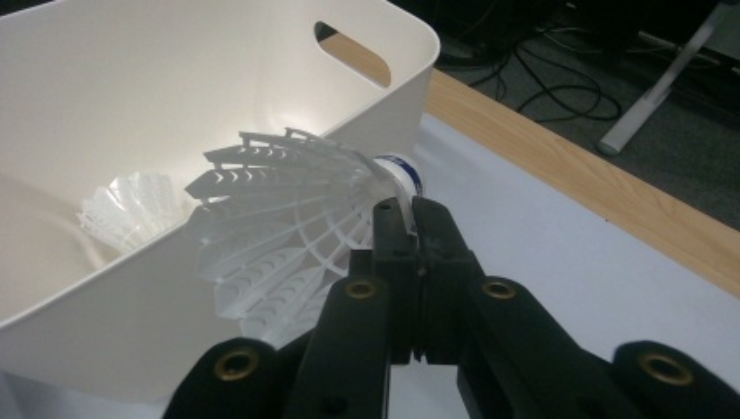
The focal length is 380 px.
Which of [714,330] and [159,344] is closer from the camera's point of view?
[159,344]

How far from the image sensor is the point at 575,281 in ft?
0.96

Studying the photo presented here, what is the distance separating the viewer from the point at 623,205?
0.37m

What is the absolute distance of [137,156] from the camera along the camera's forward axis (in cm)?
30.5

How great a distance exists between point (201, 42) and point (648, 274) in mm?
394

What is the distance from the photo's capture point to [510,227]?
0.32m

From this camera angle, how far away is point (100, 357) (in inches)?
6.05

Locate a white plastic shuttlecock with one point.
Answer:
(288, 210)

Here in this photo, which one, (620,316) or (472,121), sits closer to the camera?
(620,316)

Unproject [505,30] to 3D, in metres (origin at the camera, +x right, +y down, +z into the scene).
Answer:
(0.523, -0.685, 1.451)

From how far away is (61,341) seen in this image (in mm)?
131

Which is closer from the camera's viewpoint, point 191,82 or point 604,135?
point 191,82

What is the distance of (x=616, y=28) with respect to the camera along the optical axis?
1357 millimetres

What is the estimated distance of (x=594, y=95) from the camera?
1472mm

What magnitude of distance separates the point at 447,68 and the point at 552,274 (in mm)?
1401

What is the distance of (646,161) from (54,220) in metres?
1.54

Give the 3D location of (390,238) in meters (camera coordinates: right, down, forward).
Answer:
(0.005, 0.007, 0.089)

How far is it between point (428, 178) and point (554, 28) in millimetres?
1793

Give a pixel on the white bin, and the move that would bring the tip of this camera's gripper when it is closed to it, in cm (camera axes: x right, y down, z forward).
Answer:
(175, 70), offset (-15.7, -11.2, 17.7)
